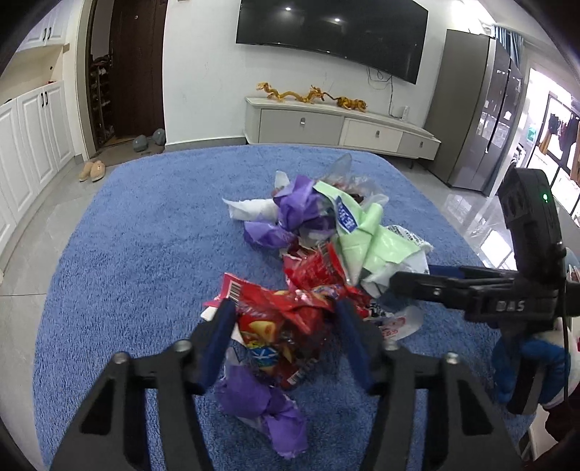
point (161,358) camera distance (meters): 0.06
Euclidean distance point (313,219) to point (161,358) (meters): 0.14
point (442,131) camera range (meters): 1.63
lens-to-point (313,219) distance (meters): 0.17
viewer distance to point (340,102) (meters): 1.40
